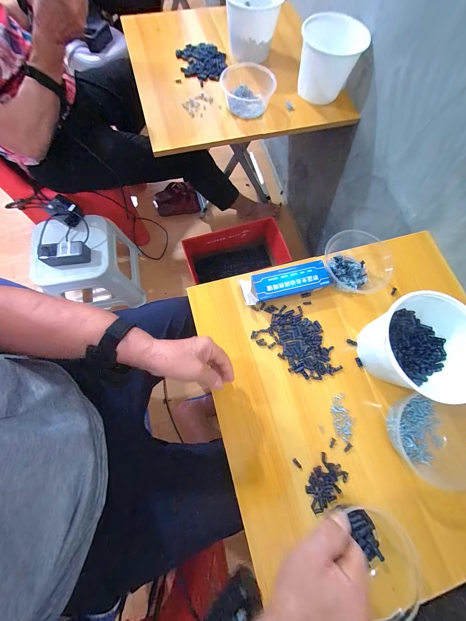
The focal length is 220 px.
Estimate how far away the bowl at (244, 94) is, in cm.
60.7
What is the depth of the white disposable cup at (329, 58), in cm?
57.3
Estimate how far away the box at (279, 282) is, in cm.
44.7
